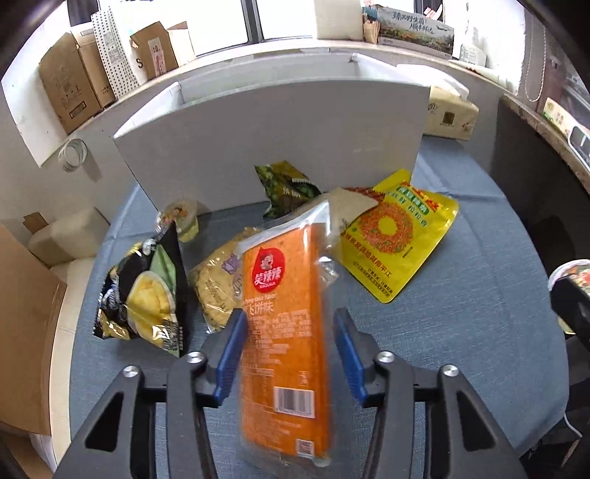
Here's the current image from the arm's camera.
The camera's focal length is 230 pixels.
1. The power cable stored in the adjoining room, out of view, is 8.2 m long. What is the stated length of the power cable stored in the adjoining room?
8.2 m
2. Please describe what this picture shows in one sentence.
The picture shows two black and blue gripper fingers in front of several packaged snacks and an open white box on a cloth-covered table.
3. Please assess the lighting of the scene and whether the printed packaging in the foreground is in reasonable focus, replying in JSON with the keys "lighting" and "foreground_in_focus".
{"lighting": "bright daylight from windows", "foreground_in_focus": true}
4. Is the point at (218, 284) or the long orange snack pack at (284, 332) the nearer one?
The long orange snack pack is nearer the lens.
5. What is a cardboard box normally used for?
A cardboard box is normally used for storing or shipping goods.
